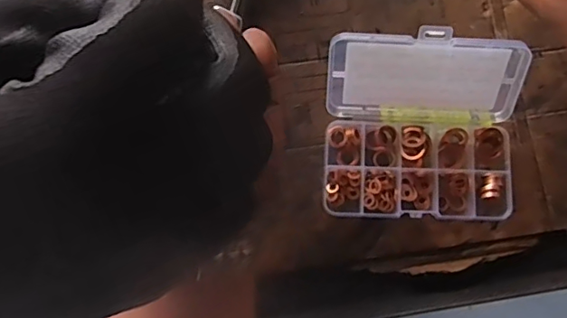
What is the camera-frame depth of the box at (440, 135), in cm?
34.9
